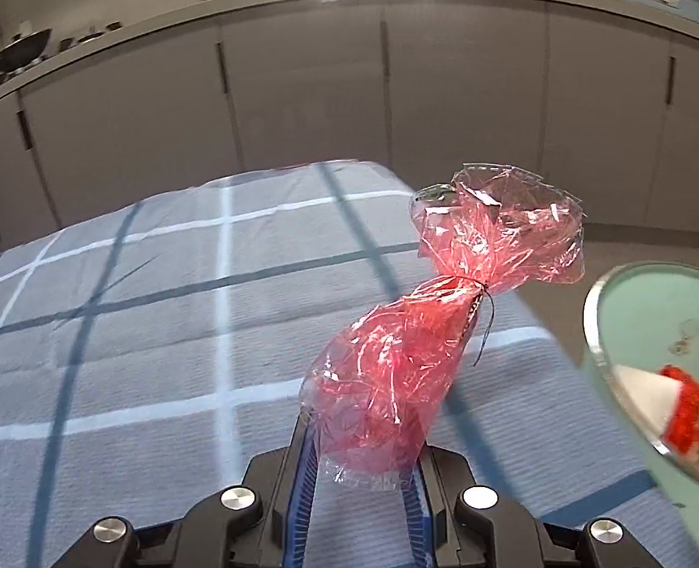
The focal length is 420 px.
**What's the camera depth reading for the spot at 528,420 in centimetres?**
17.3 centimetres

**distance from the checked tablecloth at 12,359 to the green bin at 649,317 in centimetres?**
49.8 centimetres

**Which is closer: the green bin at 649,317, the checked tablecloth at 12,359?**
the checked tablecloth

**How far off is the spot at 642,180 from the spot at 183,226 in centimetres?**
129.3 centimetres

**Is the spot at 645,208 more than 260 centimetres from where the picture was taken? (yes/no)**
no

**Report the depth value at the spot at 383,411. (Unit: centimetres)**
9.7 centimetres

